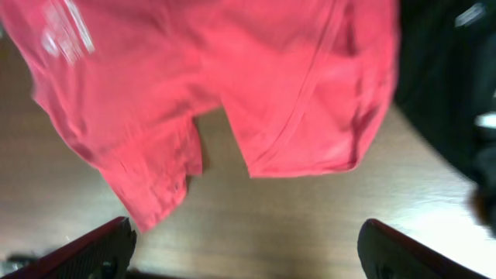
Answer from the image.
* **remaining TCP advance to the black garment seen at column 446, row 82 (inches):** 8.4
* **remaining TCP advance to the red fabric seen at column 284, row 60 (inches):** 10.9
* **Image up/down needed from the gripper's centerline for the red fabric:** up
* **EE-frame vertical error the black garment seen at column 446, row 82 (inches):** 0.5 up
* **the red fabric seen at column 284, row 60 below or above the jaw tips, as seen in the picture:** above
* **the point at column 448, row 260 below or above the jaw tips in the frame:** below
